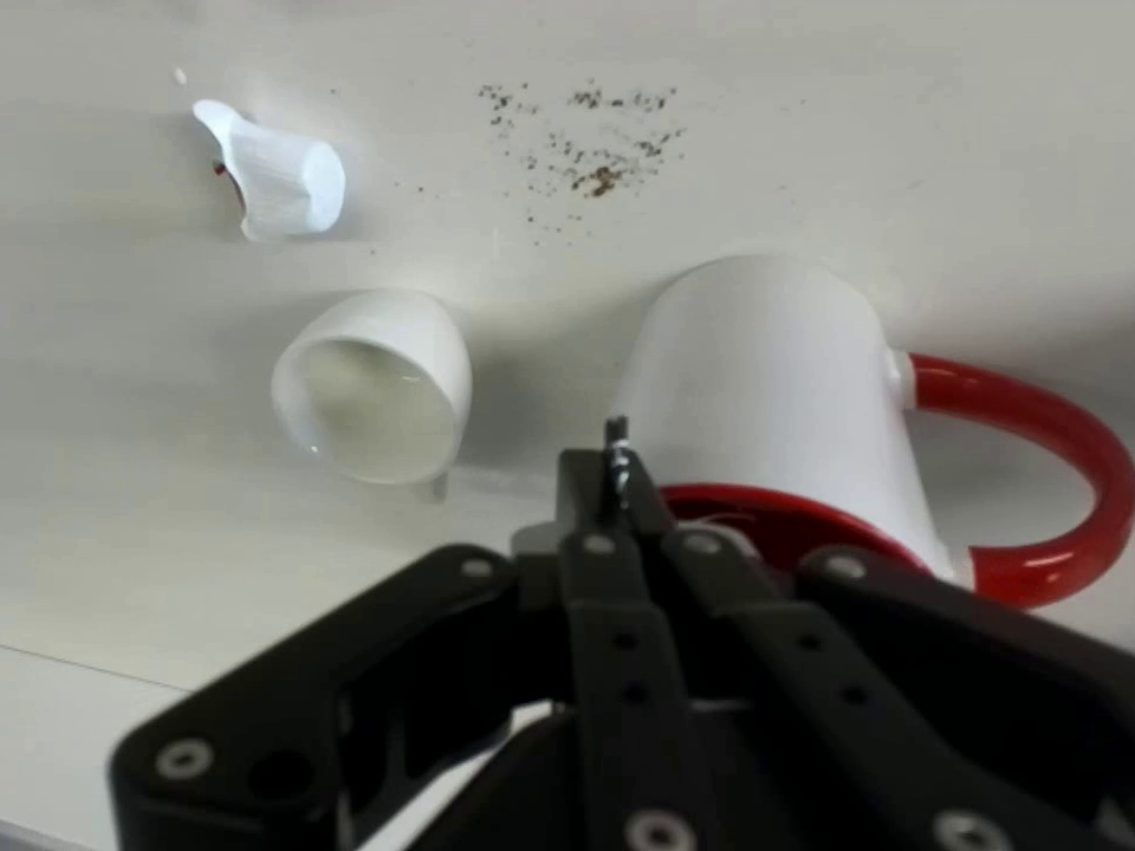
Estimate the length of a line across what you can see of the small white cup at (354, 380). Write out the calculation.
Actual span: about 6.1 cm
Edges: (276, 365), (471, 404)
Apparent span = sqrt((471 - 276)^2 + (404 - 365)^2) = 199 px
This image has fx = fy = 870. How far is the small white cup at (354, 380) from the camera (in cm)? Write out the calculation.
Distance = focal length * actual span / apparent span = 870 * 6.1 / 199 = 26.7 cm
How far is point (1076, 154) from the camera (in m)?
0.208
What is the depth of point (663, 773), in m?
0.075
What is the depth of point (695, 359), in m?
0.212
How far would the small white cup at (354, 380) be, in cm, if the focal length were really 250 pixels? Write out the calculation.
Distance = focal length * actual span / apparent span = 250 * 6.1 / 199 = 7.7 cm
